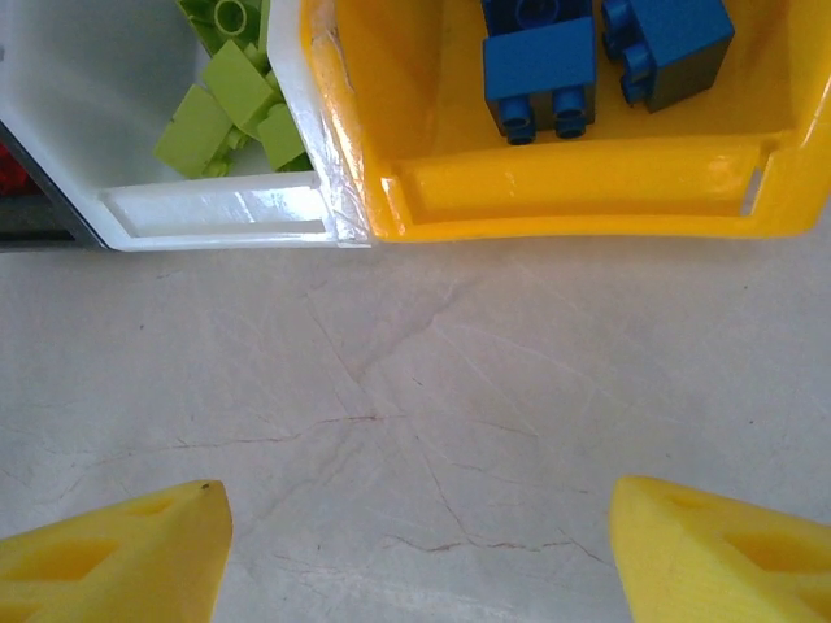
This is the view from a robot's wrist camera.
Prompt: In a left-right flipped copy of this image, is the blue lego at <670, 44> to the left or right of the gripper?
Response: left

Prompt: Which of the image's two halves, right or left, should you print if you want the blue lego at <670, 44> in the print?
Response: right

